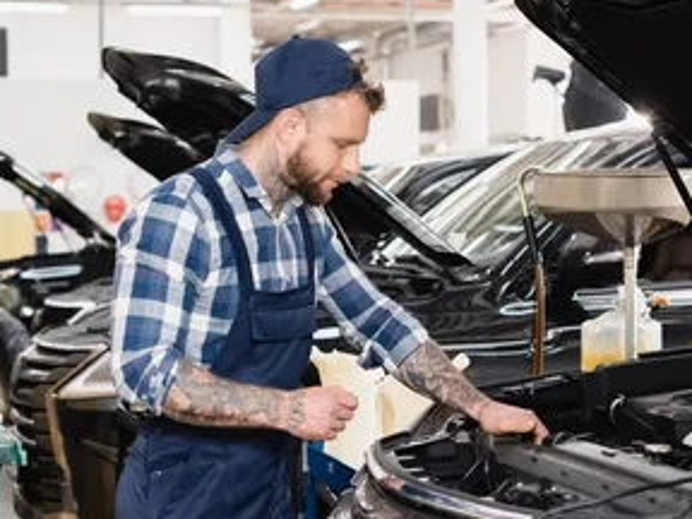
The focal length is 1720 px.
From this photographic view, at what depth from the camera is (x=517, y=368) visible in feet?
16.5

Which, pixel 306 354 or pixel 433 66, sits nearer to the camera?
pixel 306 354

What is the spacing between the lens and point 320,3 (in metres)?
25.1

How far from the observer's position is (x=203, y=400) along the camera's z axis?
115 inches

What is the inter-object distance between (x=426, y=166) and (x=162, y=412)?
3.86m

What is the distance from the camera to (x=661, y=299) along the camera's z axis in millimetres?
5286

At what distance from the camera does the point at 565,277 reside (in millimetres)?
5234

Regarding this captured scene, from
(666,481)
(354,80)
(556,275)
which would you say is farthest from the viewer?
(556,275)

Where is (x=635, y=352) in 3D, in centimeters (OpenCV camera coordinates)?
(70, 22, 413)

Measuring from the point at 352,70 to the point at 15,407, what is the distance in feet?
11.1

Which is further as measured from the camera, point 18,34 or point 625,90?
point 18,34

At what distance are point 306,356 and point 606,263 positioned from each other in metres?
2.24

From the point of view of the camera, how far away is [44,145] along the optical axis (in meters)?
17.5

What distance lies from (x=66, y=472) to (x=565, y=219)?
2.22 metres

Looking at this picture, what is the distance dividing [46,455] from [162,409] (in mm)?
2749

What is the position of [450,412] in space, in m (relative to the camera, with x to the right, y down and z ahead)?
(0.20, 0.29, 3.30)

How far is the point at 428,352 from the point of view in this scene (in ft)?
11.0

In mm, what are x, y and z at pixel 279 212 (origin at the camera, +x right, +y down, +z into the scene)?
(-123, -87, 3202)

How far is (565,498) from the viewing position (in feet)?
9.05

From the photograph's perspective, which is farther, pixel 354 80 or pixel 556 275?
pixel 556 275

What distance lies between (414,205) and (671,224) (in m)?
2.44

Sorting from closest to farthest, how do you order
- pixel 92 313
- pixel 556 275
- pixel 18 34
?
pixel 556 275 → pixel 92 313 → pixel 18 34

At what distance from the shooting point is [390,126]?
18716mm
